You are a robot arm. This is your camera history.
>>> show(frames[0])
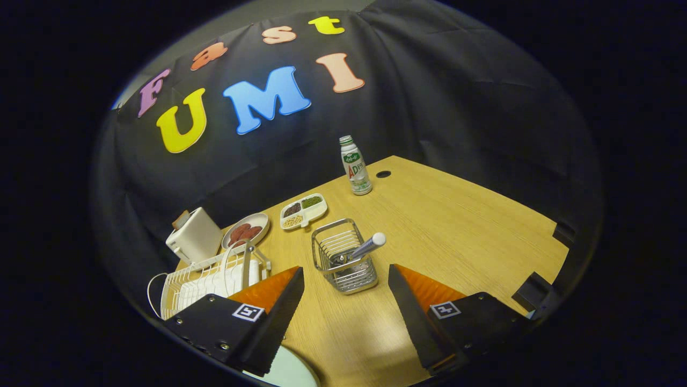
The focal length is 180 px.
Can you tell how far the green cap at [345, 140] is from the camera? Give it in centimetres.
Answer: 43.2 cm.
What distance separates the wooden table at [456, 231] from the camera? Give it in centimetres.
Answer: 27.2 cm.
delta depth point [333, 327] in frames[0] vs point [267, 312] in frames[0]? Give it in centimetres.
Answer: 11.3 cm.
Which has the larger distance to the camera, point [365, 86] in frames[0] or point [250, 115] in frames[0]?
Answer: Point [365, 86] in frames[0].
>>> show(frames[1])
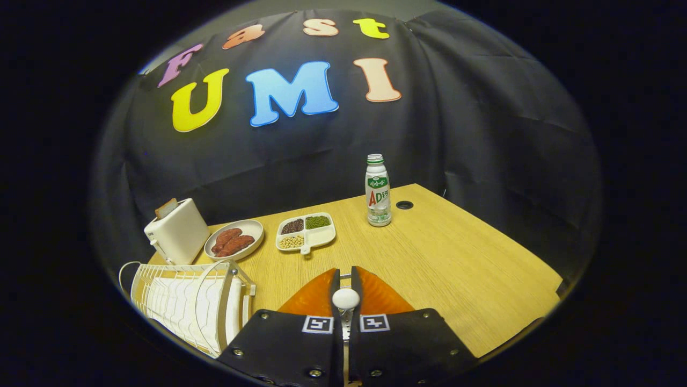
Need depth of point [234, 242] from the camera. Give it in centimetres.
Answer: 38.8 cm.
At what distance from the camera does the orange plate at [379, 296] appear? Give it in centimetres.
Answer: 9.1 cm.
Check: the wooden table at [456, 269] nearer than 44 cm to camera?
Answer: Yes.
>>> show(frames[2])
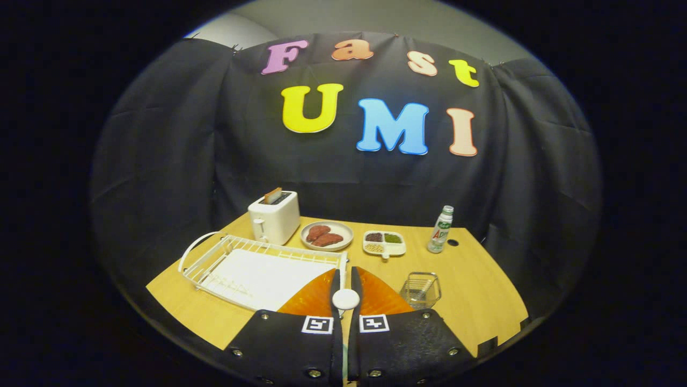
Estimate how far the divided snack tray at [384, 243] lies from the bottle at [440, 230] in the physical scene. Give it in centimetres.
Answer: 20.4 cm.
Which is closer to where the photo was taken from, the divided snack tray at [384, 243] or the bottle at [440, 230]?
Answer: The bottle.
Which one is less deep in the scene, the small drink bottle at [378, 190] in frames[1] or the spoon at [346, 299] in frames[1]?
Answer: The spoon.
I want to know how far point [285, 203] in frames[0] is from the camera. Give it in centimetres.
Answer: 63.1 cm.
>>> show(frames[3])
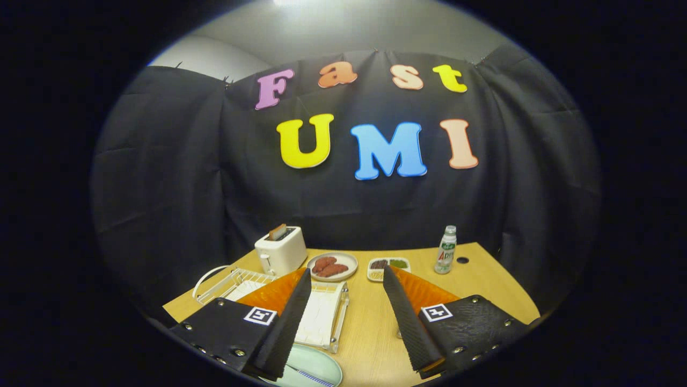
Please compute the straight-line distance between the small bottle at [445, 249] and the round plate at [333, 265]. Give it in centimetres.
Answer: 40.0 cm.
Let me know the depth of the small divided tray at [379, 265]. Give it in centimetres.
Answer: 59.3 cm.
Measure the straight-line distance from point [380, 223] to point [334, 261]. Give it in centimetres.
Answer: 30.2 cm.
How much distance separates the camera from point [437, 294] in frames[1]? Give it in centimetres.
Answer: 20.5 cm.
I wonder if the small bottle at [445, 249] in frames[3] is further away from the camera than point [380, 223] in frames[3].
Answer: No.
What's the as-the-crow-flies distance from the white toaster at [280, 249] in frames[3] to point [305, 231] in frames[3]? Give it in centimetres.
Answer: 34.6 cm.
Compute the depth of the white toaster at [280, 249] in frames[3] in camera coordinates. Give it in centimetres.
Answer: 52.5 cm.
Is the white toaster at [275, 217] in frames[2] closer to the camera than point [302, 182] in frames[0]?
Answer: Yes.
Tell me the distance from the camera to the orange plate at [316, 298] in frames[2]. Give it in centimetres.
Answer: 8.9 cm.
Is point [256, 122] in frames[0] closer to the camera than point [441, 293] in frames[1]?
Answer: No.
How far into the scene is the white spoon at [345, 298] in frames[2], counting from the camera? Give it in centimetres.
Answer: 8.8 cm.
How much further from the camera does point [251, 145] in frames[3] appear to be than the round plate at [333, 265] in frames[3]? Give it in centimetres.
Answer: 24.1 cm.
